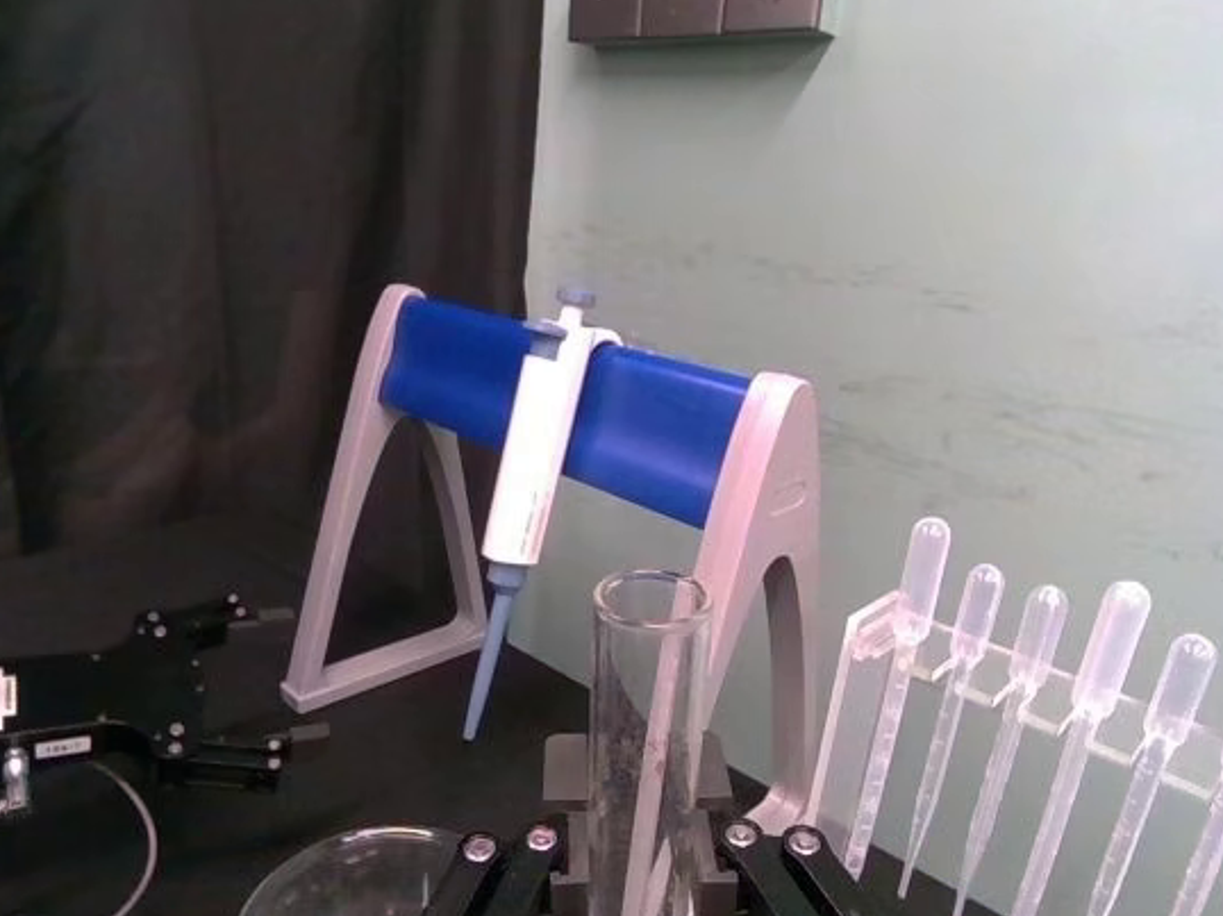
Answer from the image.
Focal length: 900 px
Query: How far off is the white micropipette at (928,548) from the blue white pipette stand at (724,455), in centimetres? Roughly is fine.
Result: 9
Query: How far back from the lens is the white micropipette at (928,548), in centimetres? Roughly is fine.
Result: 35
